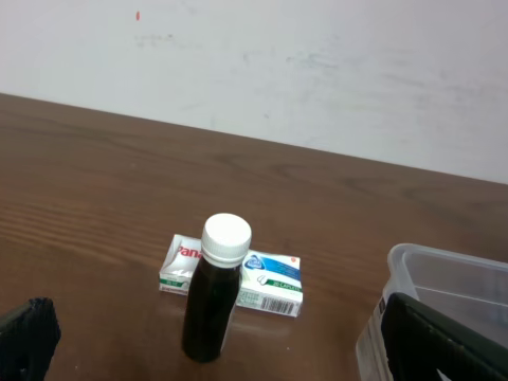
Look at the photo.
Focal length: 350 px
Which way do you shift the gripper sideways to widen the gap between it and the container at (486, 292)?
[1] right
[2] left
[2]

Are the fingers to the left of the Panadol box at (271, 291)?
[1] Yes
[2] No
[1]

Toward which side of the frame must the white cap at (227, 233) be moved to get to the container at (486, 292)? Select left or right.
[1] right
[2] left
[1]

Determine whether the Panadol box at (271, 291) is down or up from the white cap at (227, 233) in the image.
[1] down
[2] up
[1]

